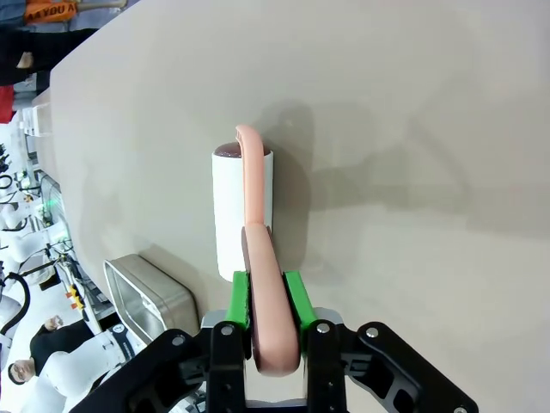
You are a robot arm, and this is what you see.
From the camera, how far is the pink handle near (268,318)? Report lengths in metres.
0.116
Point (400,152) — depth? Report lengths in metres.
0.177
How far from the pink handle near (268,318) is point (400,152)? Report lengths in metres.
0.125
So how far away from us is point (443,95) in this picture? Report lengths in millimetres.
150
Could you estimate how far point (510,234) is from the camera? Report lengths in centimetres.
14.4
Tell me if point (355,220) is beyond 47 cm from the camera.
no
